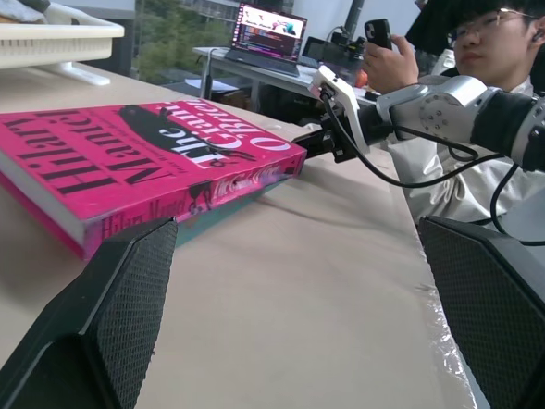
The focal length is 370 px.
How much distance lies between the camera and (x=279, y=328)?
234 mm

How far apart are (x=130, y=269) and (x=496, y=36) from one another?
951mm

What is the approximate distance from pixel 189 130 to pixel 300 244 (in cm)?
14.7

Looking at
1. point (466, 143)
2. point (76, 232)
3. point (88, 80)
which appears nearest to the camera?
point (76, 232)

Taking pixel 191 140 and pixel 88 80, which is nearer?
pixel 191 140

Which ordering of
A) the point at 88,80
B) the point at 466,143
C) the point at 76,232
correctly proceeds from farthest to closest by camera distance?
the point at 88,80, the point at 466,143, the point at 76,232

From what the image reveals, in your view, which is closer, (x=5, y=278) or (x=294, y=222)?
(x=5, y=278)

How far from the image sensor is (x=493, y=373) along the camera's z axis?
0.233 feet

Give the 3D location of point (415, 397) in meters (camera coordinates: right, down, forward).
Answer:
(0.084, 0.113, 0.214)

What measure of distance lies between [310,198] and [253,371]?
23.7 cm

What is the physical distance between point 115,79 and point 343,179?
0.460 meters

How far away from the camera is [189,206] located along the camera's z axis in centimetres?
25.6

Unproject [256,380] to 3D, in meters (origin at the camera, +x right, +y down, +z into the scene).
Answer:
(-0.009, 0.095, 0.196)

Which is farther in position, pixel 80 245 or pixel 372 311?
pixel 372 311

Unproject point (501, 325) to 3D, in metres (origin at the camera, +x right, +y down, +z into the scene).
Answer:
(0.043, 0.023, 0.069)

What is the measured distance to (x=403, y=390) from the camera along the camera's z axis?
0.710 ft

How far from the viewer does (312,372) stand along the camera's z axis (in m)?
0.210

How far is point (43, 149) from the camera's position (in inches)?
9.53

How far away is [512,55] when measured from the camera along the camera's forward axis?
79.2 centimetres

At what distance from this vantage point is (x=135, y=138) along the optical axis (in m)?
0.294

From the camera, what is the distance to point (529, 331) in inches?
2.43

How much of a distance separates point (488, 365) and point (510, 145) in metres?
0.349

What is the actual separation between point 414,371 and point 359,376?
41mm
